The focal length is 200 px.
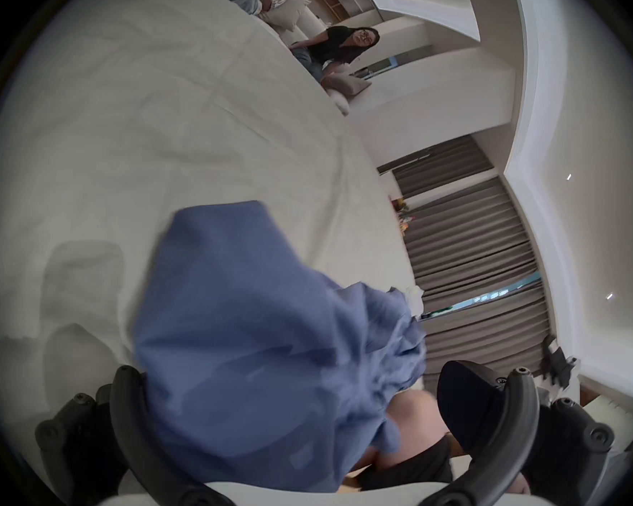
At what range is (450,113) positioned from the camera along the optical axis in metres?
1.47

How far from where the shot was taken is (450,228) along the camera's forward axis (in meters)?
2.81

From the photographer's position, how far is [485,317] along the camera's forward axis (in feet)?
7.21

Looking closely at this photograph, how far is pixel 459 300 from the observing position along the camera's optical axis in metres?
2.49

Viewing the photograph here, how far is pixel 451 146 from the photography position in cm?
298.6

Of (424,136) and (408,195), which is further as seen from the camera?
(408,195)

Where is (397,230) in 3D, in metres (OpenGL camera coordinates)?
(0.384, 0.109, -0.922)

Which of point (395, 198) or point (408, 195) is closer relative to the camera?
point (395, 198)

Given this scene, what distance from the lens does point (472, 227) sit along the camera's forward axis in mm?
2593

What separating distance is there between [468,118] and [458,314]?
2.62 m

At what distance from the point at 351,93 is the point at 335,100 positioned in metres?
0.20

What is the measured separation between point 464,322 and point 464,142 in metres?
3.26

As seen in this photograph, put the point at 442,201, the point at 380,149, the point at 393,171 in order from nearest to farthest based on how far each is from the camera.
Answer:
1. the point at 380,149
2. the point at 442,201
3. the point at 393,171

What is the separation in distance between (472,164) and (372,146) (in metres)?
2.30

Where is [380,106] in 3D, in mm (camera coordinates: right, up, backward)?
(562, 1346, -1496)

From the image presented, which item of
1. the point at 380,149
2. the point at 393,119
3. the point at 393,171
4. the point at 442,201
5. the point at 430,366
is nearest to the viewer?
the point at 393,119

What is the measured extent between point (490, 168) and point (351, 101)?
108.36 inches

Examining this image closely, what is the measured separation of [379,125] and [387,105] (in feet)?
0.80

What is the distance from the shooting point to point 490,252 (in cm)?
234.8

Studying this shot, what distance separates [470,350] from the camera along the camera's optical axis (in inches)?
86.08

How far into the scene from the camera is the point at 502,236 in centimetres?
227.0

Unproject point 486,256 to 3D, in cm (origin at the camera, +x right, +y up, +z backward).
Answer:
(255.7, -1.2, -238.6)
